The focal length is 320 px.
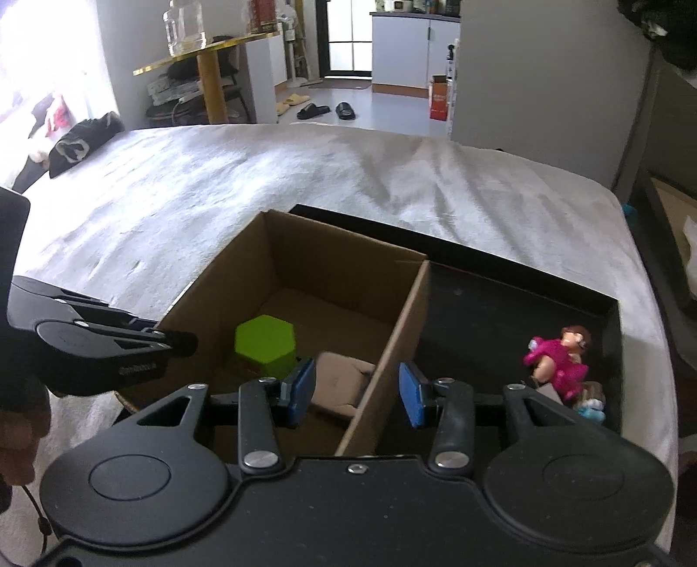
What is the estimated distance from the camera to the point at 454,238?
1.361 ft

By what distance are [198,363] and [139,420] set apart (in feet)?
0.657

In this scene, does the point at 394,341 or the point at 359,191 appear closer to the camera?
the point at 394,341

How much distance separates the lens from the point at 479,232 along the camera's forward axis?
42.1 cm

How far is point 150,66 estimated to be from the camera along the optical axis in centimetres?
68.2

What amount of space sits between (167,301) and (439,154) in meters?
0.532

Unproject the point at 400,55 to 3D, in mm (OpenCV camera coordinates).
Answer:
(356, -1900, 2169)

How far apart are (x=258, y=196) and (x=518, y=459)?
49.4 centimetres

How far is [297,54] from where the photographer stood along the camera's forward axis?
2.616 m

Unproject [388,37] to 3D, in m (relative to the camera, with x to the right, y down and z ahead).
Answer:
(0.253, -2.026, 2.077)

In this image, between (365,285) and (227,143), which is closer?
(365,285)

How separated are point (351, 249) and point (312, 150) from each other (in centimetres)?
42.5

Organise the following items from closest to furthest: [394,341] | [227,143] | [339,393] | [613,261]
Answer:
1. [394,341]
2. [339,393]
3. [613,261]
4. [227,143]

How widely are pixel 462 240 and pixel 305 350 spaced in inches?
10.03

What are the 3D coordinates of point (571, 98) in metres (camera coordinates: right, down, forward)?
(0.985, -0.861, 1.063)

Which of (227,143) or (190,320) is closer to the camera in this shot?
(190,320)

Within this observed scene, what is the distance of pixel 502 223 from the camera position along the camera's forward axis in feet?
1.419

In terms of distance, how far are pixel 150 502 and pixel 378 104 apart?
103.71 inches

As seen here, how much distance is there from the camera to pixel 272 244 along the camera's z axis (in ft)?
0.975

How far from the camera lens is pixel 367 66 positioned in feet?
8.954

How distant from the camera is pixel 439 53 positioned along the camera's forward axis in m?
2.040

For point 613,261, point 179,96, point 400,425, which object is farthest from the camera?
point 179,96

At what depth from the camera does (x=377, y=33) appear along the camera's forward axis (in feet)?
6.805
